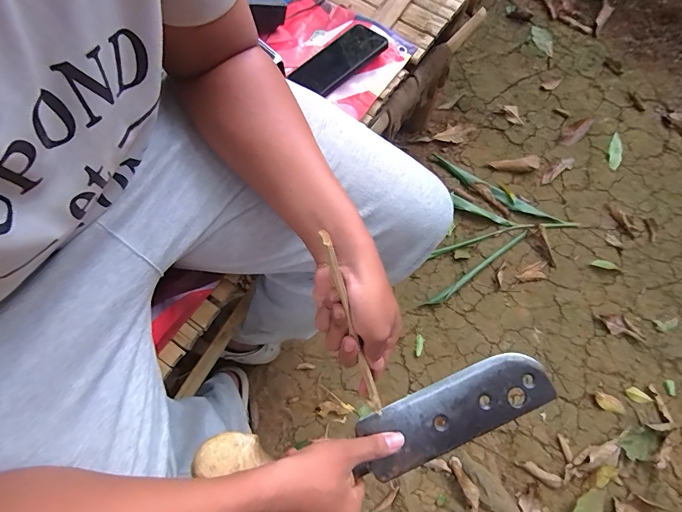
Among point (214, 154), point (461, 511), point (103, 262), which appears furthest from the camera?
point (461, 511)

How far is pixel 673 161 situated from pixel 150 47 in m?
1.342

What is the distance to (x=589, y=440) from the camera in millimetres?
876

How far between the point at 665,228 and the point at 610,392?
469 millimetres

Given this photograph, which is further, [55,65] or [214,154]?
[214,154]

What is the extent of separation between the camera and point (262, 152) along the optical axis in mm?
364

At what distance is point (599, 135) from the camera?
3.565 ft

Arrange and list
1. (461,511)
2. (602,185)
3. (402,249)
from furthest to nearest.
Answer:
(602,185) > (461,511) > (402,249)

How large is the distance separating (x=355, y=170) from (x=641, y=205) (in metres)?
1.009

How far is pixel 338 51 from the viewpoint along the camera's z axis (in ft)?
2.013

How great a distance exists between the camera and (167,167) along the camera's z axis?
389 millimetres

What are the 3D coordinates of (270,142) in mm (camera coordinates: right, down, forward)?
(-66, -106, 361)

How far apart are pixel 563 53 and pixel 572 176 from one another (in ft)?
1.391

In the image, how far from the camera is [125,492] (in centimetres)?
31.4

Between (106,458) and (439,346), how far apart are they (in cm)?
72.6

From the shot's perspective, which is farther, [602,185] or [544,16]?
[544,16]

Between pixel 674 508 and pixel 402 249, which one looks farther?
pixel 674 508

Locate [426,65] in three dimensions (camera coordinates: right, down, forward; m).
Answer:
(0.176, -0.394, 0.801)

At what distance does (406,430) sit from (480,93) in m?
1.042

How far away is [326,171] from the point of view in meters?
0.367

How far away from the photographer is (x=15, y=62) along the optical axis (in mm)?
204

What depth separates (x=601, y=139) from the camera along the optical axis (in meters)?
1.086

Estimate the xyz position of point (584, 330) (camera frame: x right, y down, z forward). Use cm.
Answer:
(60.0, 18.3, 94.4)
